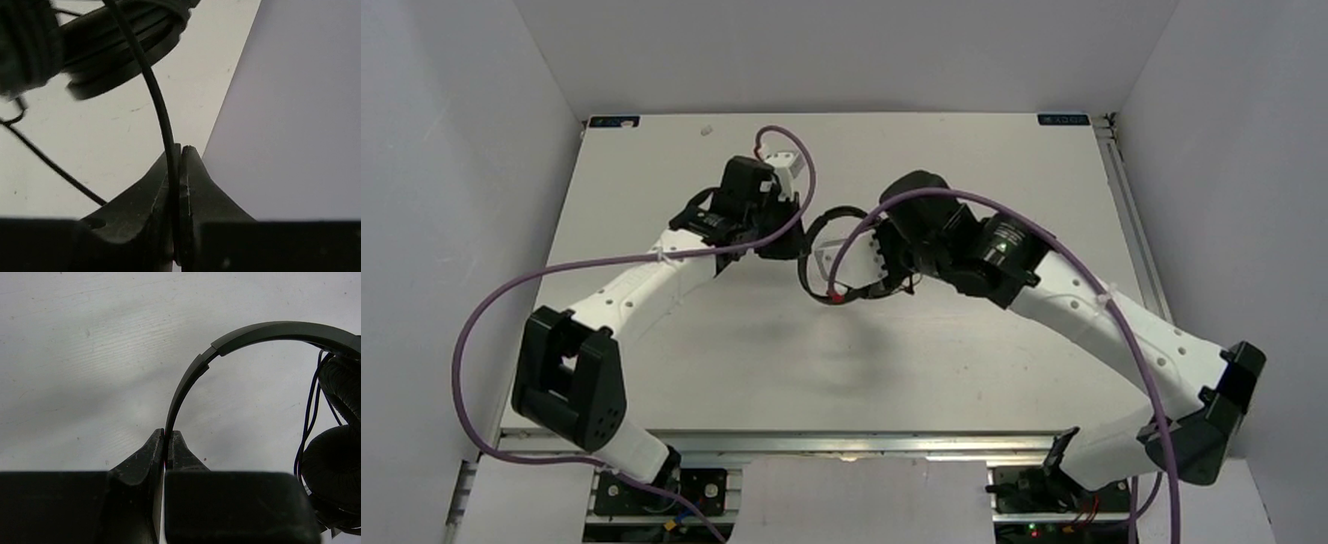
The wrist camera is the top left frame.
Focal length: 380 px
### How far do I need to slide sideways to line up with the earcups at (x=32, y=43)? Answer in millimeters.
59 millimeters to the left

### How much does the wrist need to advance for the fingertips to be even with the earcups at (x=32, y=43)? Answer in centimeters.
Approximately 3 centimeters

